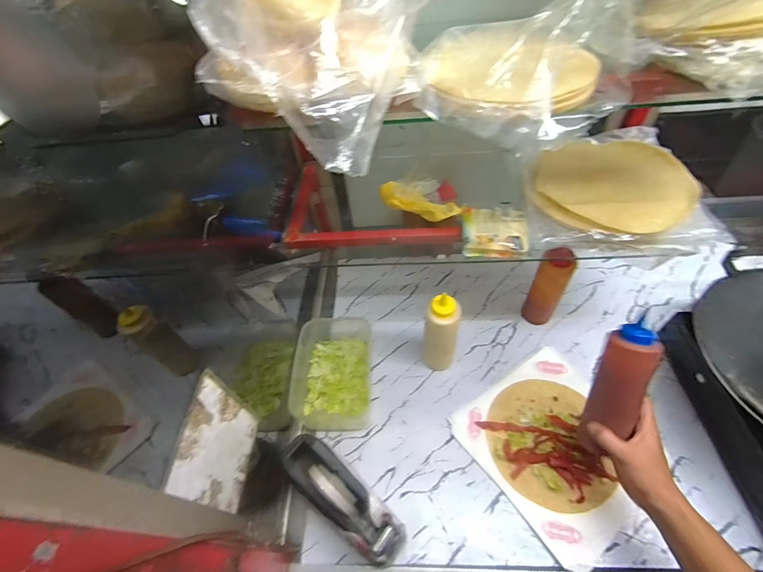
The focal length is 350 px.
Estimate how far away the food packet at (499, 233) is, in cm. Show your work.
Edges: (462, 233), (528, 233)
True span ≈ 10.1 cm
Span in pixels = 528 - 462 = 66 px
Depth = focal length × true span / span in pixels = 350 × 10.1 / 66 = 53.6 cm
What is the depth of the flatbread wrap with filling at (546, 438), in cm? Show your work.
Edges: (516, 382), (579, 513)
True span ≈ 24.4 cm
Span in pixels = √((579 - 516)² + (513 - 382)²) = 145 px
Depth = focal length × true span / span in pixels = 350 × 24.4 / 145 = 58.9 cm
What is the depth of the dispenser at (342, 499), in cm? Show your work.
Edges: (289, 444), (397, 553)
True span ≈ 22.9 cm
Span in pixels = √((397 - 289)² + (553 - 444)²) = 153 px
Depth = focal length × true span / span in pixels = 350 × 22.9 / 153 = 52.4 cm
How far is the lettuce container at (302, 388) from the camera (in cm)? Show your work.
Edges: (329, 318), (329, 431)
True span ≈ 21.7 cm
Span in pixels = 431 - 318 = 113 px
Depth = focal length × true span / span in pixels = 350 × 21.7 / 113 = 67.2 cm
